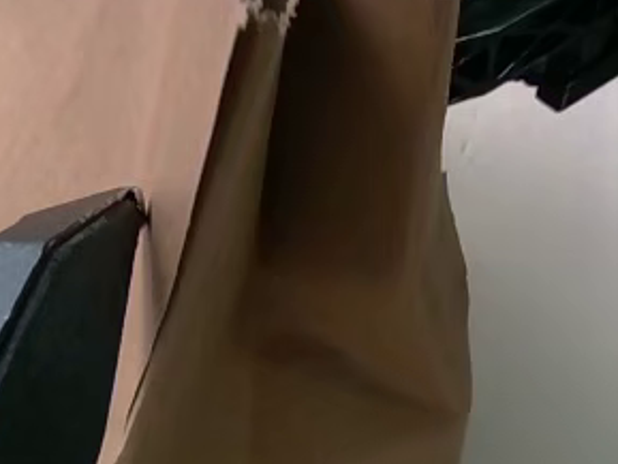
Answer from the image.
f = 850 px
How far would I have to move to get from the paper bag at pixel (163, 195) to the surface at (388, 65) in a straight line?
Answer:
It's about 2.8 centimetres.
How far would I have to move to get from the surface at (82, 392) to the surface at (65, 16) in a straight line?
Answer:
It's about 6.4 centimetres.
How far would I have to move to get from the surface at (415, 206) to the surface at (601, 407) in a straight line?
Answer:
It's about 16.7 centimetres.
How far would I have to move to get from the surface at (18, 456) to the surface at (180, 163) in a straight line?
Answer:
It's about 3.3 centimetres.
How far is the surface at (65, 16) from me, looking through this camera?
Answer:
I'd estimate 12.4 centimetres.
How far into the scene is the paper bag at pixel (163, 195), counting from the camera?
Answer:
About 9.3 centimetres from the camera.
